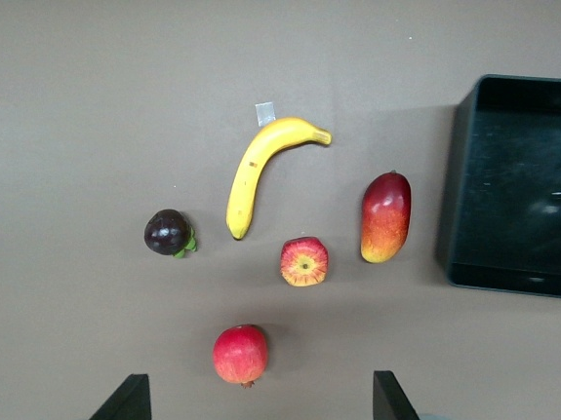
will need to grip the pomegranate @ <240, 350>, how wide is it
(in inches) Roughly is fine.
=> approx. 3 inches
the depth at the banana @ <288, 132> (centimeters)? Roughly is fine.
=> approx. 49 centimeters
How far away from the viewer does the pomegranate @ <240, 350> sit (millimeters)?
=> approx. 509 millimeters
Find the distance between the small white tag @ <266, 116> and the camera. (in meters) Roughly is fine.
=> approx. 0.52 meters
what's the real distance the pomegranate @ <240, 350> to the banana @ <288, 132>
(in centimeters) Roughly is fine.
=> approx. 30 centimeters
